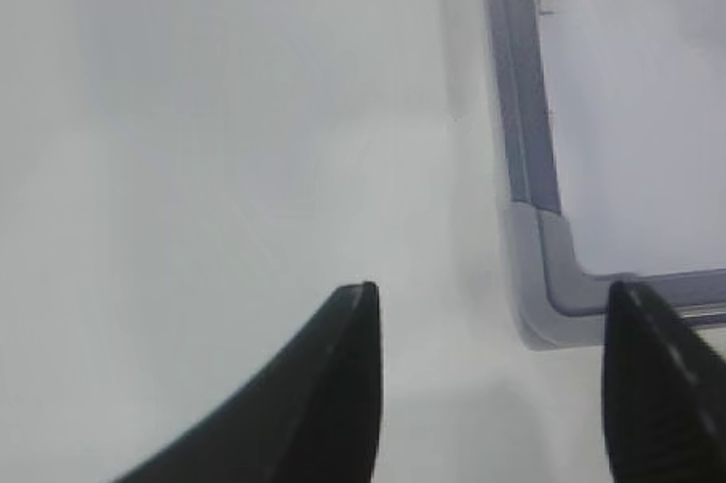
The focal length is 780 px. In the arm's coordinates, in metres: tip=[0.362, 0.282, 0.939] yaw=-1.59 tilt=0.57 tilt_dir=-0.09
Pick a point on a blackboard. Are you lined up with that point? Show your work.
Blackboard: at (536, 272)
Spot straight below the gripper: (470, 326)
Gap right in the picture: about 0.021 m
Gap up in the picture: about 0.017 m
Picture right, in the arm's axes = (cos(yaw), sin(yaw)) = (cos(-1.59), sin(-1.59)) = (-0.019, -1.000)
Picture up, in the arm's axes = (-sin(yaw), cos(yaw)) = (1.000, -0.019)
Move = gap right * picture right + gap up * picture up = 0.021 * (-0.019, -1.000) + 0.017 * (1.000, -0.019) = (0.017, -0.021) m
Target = tip + move = (0.362, 0.282) + (0.017, -0.021) = (0.379, 0.261) m
Length of the move = sqrt(0.017^2 + (-0.021)^2) = 0.027 m
Lined up (within 0.02 m)? 0.027 >= 0.02, so no
